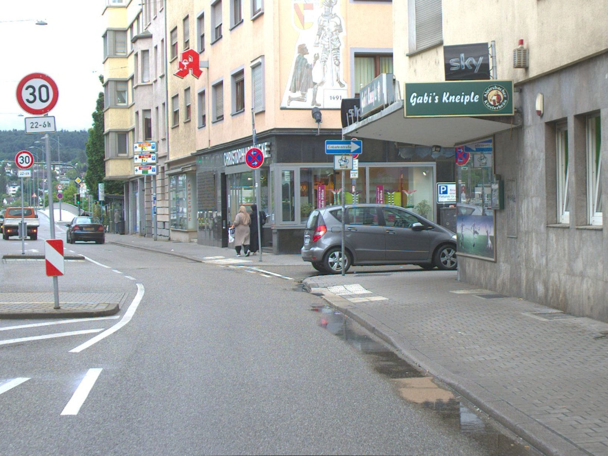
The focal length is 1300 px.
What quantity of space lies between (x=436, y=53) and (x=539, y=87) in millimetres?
4977

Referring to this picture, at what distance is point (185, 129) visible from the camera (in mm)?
61969

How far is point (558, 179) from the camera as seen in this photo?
17540 mm

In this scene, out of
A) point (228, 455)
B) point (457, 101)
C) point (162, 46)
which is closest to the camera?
point (228, 455)

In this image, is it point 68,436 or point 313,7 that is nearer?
point 68,436

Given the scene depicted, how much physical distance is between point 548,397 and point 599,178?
6555 millimetres

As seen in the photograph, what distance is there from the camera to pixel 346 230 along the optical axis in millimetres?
29520

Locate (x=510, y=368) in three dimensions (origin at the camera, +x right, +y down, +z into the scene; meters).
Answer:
(1.95, 1.32, 12.24)

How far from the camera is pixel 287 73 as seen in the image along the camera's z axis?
130 feet

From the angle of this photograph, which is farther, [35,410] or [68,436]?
[35,410]

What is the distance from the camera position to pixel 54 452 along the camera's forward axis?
8259 mm

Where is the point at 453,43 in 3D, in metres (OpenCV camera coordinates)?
(2.56, -3.13, 22.25)

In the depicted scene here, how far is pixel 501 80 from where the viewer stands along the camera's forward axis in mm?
20017

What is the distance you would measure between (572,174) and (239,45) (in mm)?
30688

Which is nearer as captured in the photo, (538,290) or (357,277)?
(538,290)

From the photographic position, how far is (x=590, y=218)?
16.2 meters

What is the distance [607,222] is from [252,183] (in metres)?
30.0

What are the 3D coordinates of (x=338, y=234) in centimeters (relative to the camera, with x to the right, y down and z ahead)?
(79, 14, 2943)

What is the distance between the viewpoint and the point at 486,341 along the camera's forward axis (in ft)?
46.9

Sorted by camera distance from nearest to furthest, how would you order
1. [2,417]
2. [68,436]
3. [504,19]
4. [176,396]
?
[68,436] < [2,417] < [176,396] < [504,19]

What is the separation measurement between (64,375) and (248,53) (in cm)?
3443

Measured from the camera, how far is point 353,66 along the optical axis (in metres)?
40.1

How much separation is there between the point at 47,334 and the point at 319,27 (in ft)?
84.3
